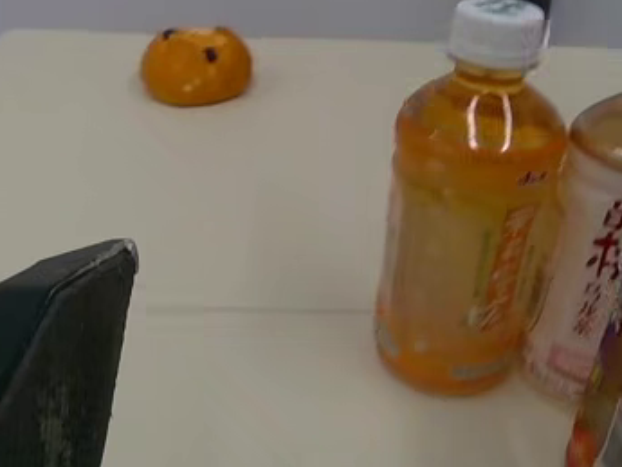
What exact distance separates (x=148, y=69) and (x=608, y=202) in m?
0.375

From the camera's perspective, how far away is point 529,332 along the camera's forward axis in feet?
0.966

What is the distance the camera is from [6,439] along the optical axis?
0.063 metres

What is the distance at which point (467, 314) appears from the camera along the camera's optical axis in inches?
10.59

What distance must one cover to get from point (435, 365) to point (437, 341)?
13mm

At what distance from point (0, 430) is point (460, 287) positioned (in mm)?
215

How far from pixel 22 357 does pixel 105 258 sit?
25mm

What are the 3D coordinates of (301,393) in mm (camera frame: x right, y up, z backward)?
(-4, -66, -299)

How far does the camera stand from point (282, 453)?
0.273 metres

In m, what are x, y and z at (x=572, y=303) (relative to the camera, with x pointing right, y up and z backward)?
(0.097, -0.026, -0.266)

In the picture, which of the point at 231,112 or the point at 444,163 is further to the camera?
the point at 231,112

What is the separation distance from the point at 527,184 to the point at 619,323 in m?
0.053

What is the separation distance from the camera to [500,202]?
0.782 feet

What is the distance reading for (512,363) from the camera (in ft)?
0.994

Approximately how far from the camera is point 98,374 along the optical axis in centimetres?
8.6

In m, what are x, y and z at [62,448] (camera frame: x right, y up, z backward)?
(-0.026, -0.022, -0.075)

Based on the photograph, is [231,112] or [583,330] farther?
[231,112]

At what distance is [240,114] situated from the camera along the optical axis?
51.9cm

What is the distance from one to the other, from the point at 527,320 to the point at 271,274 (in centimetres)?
13.1

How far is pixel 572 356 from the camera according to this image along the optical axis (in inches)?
10.91
